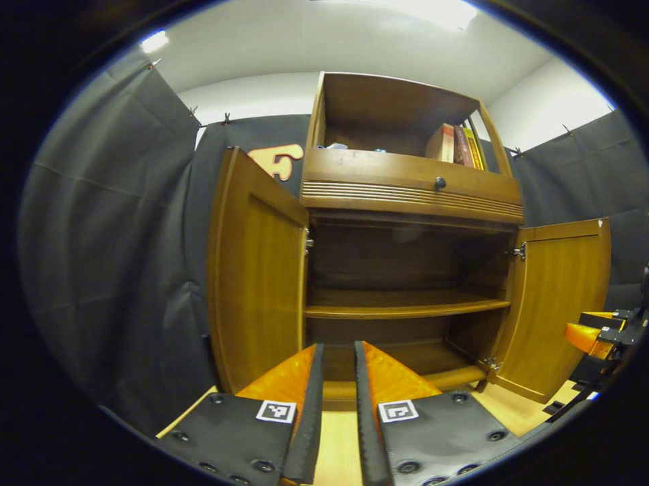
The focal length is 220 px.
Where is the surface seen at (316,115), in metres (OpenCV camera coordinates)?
(-0.027, -0.393, 0.493)

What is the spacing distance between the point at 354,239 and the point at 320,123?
472 millimetres

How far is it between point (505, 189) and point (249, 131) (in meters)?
1.231

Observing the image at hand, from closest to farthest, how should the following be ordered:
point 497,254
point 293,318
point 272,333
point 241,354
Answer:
point 241,354
point 272,333
point 293,318
point 497,254

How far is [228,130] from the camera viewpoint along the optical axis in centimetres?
103.2

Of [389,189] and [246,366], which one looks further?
[389,189]

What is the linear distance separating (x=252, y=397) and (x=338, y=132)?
100.2 centimetres

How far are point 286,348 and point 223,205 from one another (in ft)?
0.949

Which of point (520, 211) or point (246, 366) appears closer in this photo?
point (246, 366)

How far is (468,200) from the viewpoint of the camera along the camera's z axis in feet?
1.295

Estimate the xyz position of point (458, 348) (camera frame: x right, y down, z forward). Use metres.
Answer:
(0.491, 0.448, 0.601)

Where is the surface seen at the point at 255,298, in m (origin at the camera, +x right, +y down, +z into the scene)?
(-0.075, 0.067, 0.219)

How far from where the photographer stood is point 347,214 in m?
0.414

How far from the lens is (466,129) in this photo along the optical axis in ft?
1.903

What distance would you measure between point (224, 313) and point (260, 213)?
4.86 inches

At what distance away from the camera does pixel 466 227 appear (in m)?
0.413

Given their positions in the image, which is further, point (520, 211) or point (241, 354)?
point (520, 211)

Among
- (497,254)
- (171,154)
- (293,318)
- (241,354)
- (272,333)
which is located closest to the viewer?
(241,354)

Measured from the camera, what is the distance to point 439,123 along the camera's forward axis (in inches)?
27.78

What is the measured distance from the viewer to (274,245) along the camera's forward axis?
0.274m

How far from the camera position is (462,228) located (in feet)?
1.396

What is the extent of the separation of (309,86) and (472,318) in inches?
67.19

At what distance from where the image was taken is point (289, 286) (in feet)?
1.157
